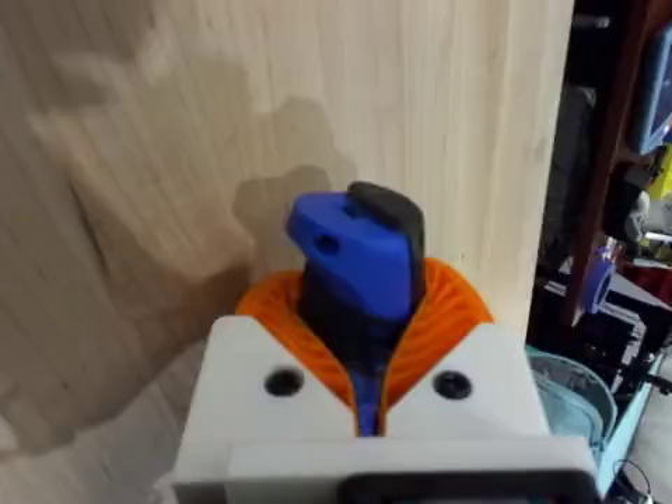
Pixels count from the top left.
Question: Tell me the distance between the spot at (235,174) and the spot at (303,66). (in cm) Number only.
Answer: 4.3

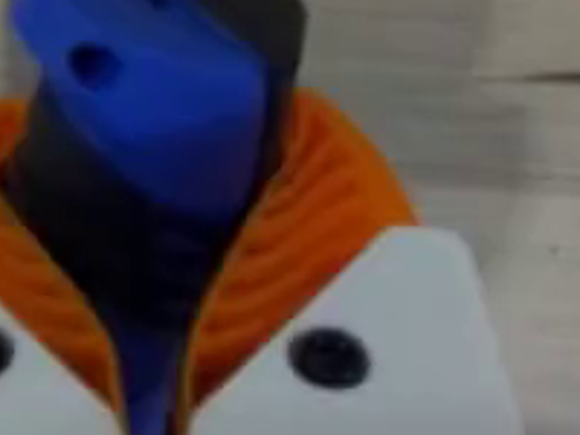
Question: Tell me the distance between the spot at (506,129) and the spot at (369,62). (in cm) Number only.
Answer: 4.2

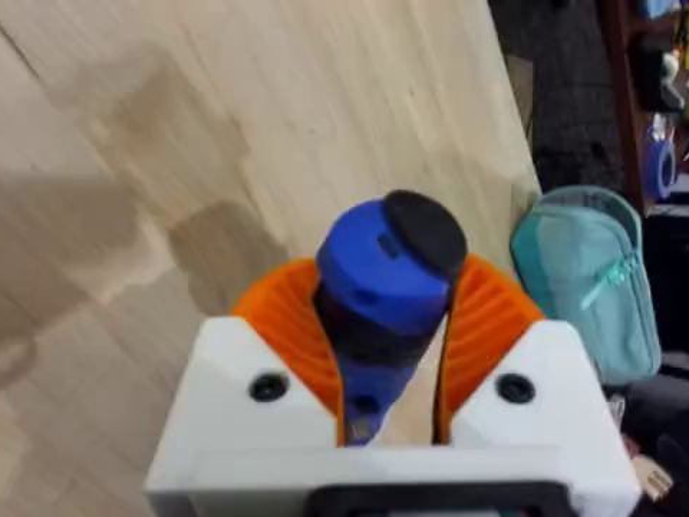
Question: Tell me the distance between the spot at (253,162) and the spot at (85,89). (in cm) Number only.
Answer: 5.1

